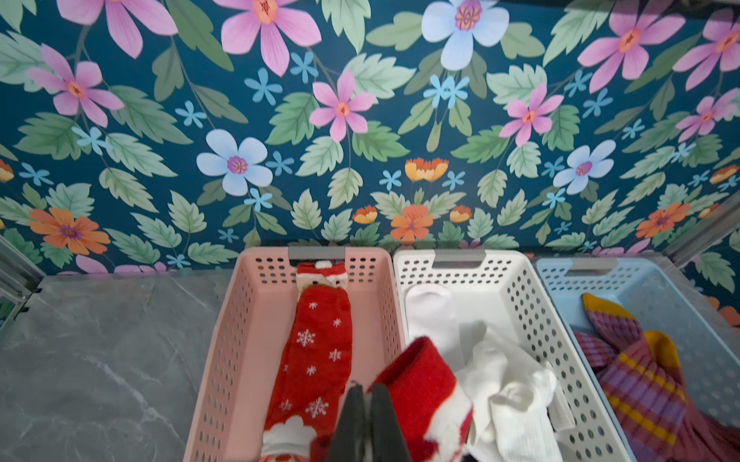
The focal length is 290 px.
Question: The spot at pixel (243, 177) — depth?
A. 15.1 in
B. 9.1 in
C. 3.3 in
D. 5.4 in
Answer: A. 15.1 in

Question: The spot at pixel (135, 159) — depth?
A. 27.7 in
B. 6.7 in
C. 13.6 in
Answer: C. 13.6 in

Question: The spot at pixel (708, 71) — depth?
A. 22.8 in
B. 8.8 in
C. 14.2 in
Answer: C. 14.2 in

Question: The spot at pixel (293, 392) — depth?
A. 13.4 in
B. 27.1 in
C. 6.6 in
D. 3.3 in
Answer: A. 13.4 in

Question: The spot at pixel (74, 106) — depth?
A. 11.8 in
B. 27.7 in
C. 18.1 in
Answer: A. 11.8 in

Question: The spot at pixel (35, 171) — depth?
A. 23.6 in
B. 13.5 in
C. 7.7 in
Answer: B. 13.5 in

